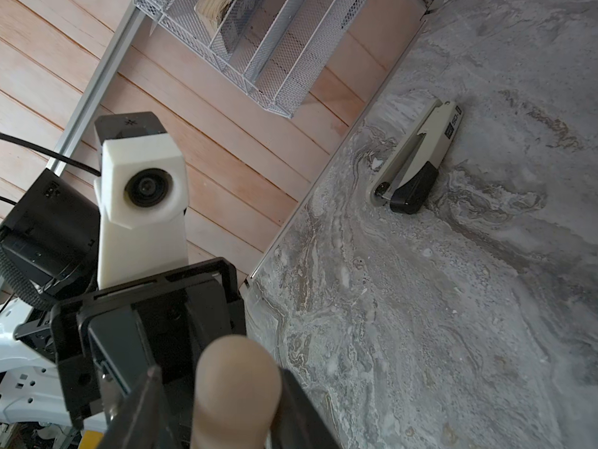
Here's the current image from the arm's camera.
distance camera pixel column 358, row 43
Roughly 65.9 cm.

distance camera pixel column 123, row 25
Roughly 45.6 cm.

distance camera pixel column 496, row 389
Roughly 32.1 cm.

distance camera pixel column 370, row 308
Roughly 44.0 cm.

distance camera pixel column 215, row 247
Roughly 69.0 cm.

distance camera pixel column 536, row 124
Roughly 40.2 cm.

